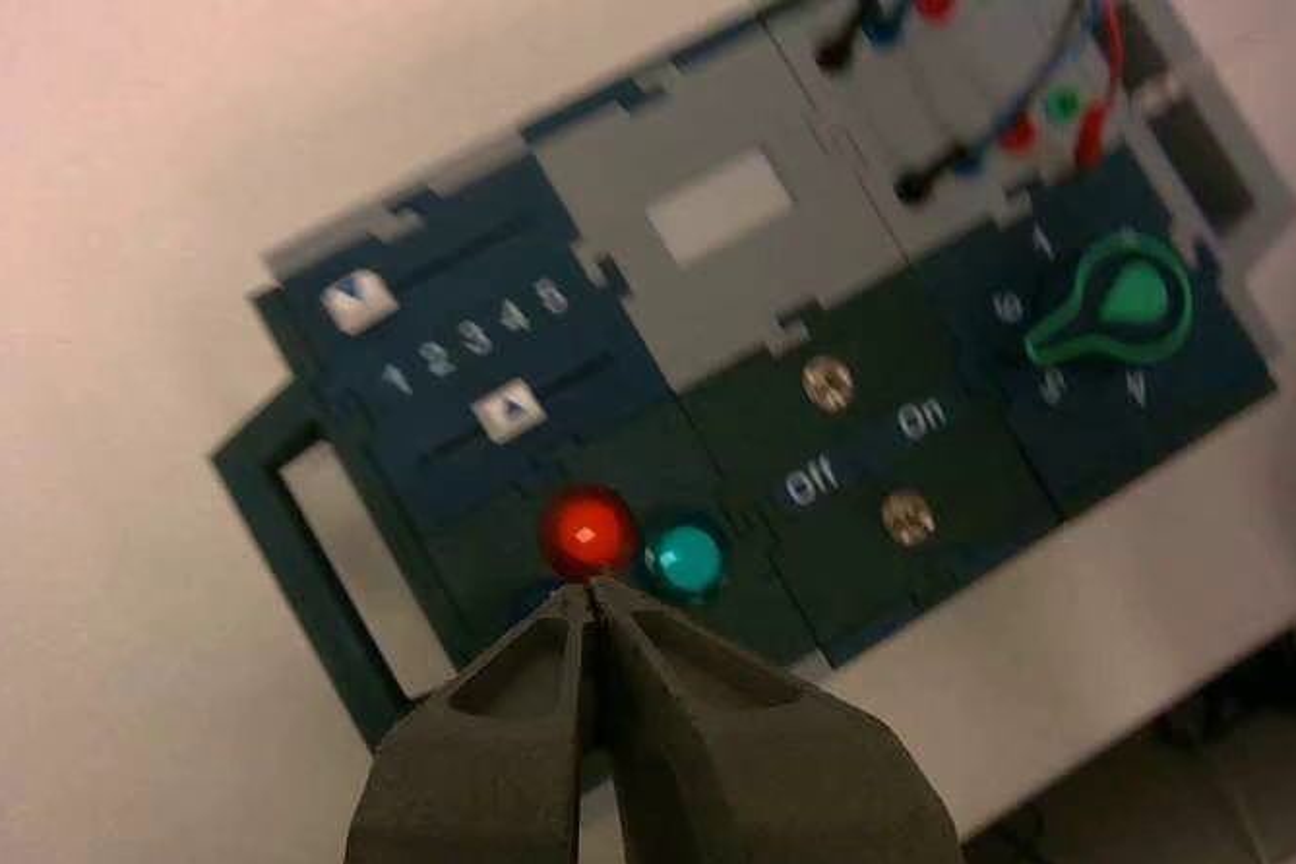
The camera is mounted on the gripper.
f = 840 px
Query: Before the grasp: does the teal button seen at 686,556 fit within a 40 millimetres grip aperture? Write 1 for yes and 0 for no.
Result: 1
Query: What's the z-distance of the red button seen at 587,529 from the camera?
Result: Its depth is about 273 millimetres.
